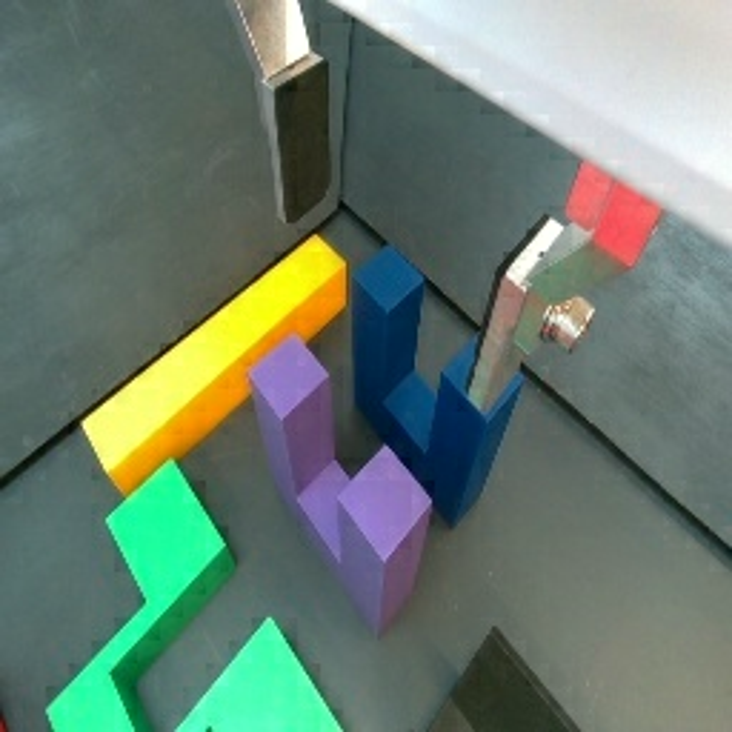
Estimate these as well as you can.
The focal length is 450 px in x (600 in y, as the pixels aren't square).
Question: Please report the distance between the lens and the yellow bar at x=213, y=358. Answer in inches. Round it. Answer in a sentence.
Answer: Relative to the camera, the yellow bar at x=213, y=358 sits at a depth of 12 inches.

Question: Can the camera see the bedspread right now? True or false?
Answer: false

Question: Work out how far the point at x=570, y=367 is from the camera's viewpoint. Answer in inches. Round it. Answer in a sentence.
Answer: The distance between the lens and the point at x=570, y=367 is 13 inches.

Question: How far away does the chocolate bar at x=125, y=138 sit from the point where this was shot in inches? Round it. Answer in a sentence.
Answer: The camera can't see the chocolate bar from here.

